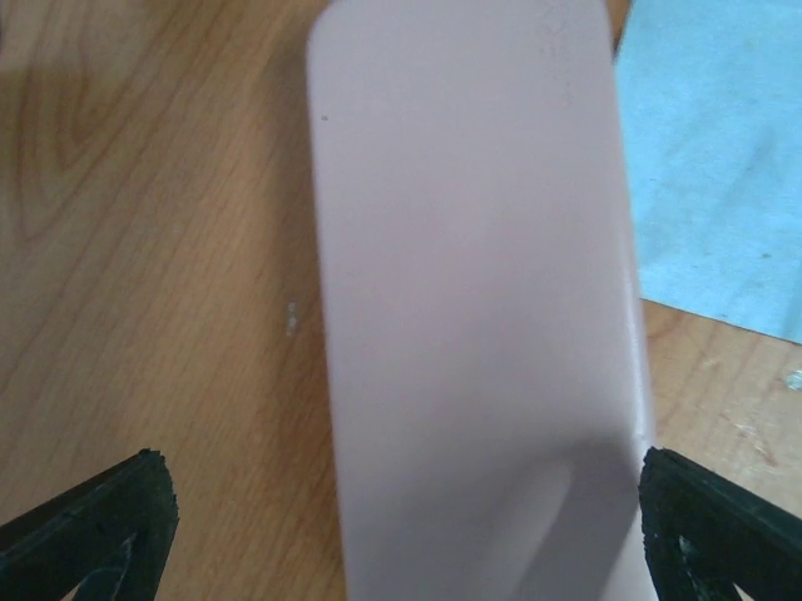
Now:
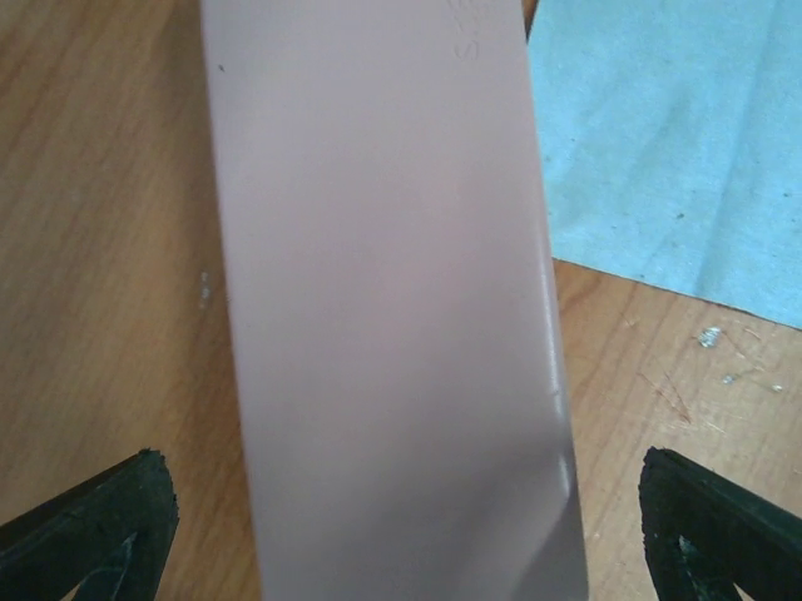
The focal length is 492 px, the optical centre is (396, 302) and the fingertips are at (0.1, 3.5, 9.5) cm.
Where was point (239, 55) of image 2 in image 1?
[343, 105]
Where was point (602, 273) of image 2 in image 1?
[682, 312]
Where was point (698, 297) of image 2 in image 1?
[784, 338]
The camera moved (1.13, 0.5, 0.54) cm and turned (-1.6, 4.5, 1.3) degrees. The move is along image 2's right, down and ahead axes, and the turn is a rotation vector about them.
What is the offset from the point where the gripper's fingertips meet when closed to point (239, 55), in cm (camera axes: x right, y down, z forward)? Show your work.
Same point in image 1: (343, 105)
Lens distortion: small
Without the rotation = (343, 105) rotated by (1.6, -4.5, -1.3) degrees = (298, 88)
Shift in x = 298 - 239 = 59 px
Pixels from centre = 298 - 396 = -98 px
Depth = (focal length · move right - pixels from centre · move ahead) / shift = (492 · 1.13 - (-98) · 0.54) / 59 = (555.96 - (-52.92)) / 59 = 608.88 / 59 = 10.3 cm
Right of the camera = (x - centre x) · depth / focal length = (239 - 396) · 10.3 / 492 = -3.3 cm
Down from the camera = (y - centre y) · depth / focal length = (55 - 302) · 10.3 / 492 = -5.2 cm
From the fingertips = (right, down, depth) - fingertips = (-3.3, -5.2, 10.3) - (0.1, 3.5, 9.5) = (-3.4, -8.7, 0.8) cm
Between the fingers? no
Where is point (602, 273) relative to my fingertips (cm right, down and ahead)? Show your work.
Same point in image 1: (682, 312)
Lens distortion: small, but the shift is too small to rely on once the turn is undone
Estimated depth ≈ 13.1 cm
Right of the camera = (x - centre x) · depth / focal length = (602 - 396) · 13.1 / 492 = 5.5 cm
Down from the camera = (y - centre y) · depth / focal length = (273 - 302) · 13.1 / 492 = -0.8 cm
From the fingertips = (right, down, depth) - fingertips = (5.5, -0.8, 13.1) - (0.1, 3.5, 9.5) = (5.4, -4.3, 3.6) cm
Between the fingers? no
